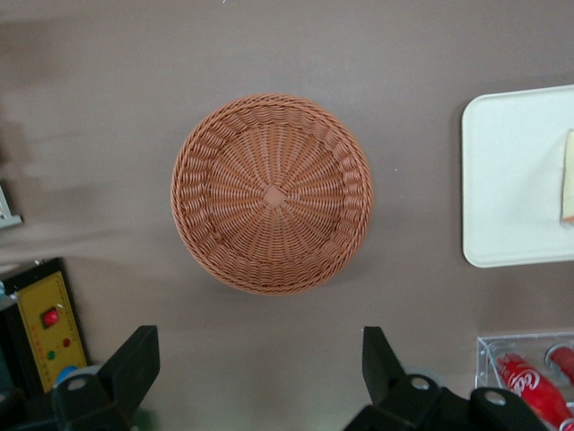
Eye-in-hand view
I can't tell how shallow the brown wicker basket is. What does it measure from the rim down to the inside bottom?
50mm
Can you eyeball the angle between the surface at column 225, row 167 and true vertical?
85°
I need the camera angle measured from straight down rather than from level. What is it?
11°
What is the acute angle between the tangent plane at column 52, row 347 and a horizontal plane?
89°
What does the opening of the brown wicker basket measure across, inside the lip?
274mm
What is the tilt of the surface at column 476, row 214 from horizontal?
1°
